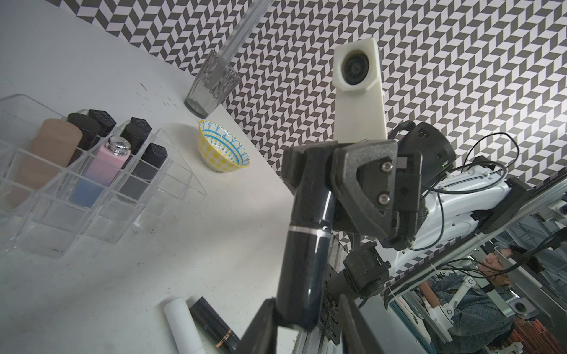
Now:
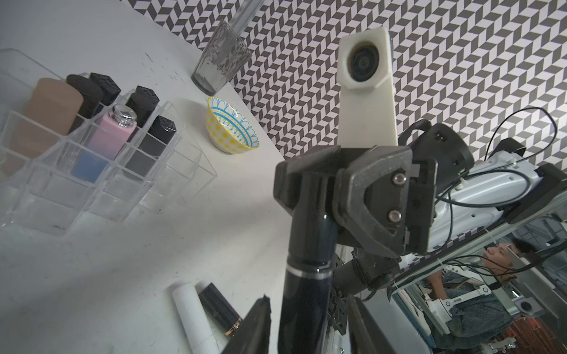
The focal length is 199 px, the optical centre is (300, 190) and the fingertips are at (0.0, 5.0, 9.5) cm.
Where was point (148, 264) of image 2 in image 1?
[141, 282]
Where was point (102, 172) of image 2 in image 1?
[98, 198]
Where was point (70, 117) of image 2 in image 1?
[70, 150]
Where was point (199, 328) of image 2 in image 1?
[190, 341]
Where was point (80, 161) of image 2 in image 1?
[78, 189]
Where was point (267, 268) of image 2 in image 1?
[258, 281]
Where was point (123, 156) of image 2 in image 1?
[118, 182]
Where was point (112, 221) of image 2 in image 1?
[106, 242]
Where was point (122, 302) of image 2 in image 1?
[116, 318]
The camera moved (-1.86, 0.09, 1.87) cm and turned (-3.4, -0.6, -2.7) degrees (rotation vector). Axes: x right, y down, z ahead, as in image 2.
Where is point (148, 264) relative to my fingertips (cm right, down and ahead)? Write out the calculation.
In image 1: (141, 282)
Lens distortion: small
Corrected for the turn = (141, 282) rotated by (3.4, 0.6, 2.7) degrees = (144, 260)
Parallax in x = 144 − 148 = -4 px, too small to triangulate
Depth ≈ 19.6 cm
Right of the camera ≈ -15.1 cm
Down from the camera ≈ 6.9 cm
From the fingertips = (right, down, depth) − fingertips = (-15.1, 6.9, 19.6) − (0.0, 5.0, 9.5) = (-15.1, 1.9, 10.1) cm
Would the fingertips close on that exact spot? no
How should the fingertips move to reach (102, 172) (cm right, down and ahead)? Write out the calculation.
In image 1: (98, 198)
Lens distortion: small
Corrected for the turn = (98, 198) rotated by (3.4, 0.6, 2.7) degrees = (102, 177)
Parallax in y = 177 − 172 = 5 px, too small to triangulate
Depth ≈ 16.8 cm
Right of the camera = (x − centre x) × depth ÷ focal length = (102 − 300) × 16.8 ÷ 199 = -16.7 cm
Down from the camera = (y − centre y) × depth ÷ focal length = (172 − 190) × 16.8 ÷ 199 = -1.5 cm
From the fingertips = (right, down, depth) − fingertips = (-16.7, -1.5, 16.8) − (0.0, 5.0, 9.5) = (-16.7, -6.5, 7.3) cm
Would the fingertips close on that exact spot? no
